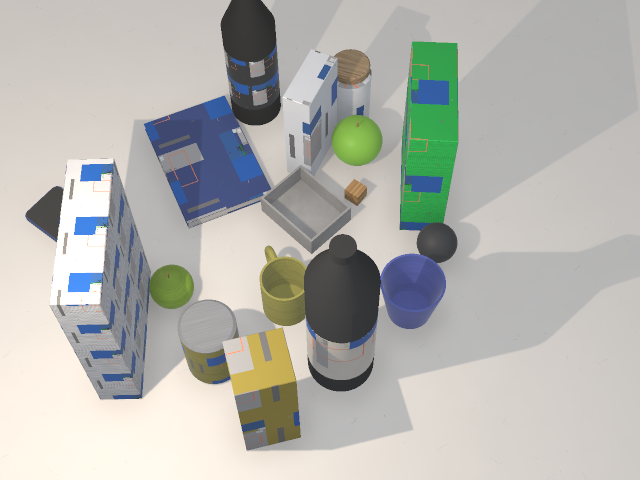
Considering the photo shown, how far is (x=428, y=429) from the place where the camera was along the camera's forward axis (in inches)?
51.74

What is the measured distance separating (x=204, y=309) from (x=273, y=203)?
25.9 centimetres

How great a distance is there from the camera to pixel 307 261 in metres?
1.439

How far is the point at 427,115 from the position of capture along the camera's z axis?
1.288 metres

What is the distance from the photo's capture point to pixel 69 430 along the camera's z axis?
51.89 inches

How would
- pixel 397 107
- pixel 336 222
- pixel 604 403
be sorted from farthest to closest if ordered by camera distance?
pixel 397 107
pixel 336 222
pixel 604 403

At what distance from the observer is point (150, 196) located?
1.496m

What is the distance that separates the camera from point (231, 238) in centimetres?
145.9

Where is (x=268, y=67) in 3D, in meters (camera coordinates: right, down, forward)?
(-0.074, -0.246, 1.454)

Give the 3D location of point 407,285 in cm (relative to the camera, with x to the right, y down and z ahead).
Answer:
(12.0, 6.3, 140.2)

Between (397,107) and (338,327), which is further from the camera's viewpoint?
(397,107)

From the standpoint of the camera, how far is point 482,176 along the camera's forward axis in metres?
1.508

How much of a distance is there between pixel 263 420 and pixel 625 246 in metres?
0.587

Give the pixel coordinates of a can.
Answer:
[207,338]

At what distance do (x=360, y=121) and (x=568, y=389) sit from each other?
0.476 metres

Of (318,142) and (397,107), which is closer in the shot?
(318,142)

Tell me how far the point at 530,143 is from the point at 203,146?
0.492 meters

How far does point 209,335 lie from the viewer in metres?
1.263
